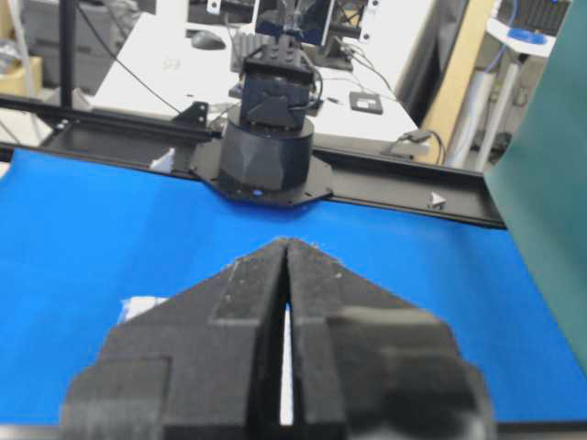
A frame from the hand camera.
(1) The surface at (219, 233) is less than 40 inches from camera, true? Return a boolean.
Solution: True
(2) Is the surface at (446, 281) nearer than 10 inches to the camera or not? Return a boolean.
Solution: False
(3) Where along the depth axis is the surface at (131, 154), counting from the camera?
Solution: Approximately 33.8 inches.
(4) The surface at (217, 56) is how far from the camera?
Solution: Approximately 54.0 inches.
